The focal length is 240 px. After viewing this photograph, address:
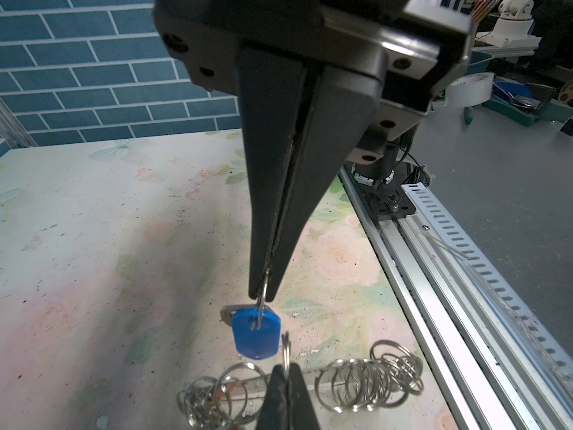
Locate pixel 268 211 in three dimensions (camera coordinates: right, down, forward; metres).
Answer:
(-0.006, 0.000, 0.078)

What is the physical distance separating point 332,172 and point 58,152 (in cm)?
70.8

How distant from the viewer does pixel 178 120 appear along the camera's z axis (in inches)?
24.78

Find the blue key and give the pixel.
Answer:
(255, 337)

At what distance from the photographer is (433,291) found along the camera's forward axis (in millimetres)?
284

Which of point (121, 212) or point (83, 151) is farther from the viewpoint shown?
point (83, 151)

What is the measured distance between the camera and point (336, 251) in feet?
1.077

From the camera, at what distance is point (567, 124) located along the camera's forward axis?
53.8cm

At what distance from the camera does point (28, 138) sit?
1.974 feet

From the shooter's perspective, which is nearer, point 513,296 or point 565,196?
point 513,296

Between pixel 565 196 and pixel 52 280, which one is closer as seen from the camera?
pixel 52 280

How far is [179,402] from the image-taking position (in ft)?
0.681

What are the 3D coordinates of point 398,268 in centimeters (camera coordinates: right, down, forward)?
(14.9, 6.8, 31.9)

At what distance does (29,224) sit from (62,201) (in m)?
0.057

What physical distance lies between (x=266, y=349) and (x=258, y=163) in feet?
0.243

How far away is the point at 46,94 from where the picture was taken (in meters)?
0.556

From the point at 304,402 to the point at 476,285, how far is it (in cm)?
31.4

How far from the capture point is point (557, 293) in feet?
0.909
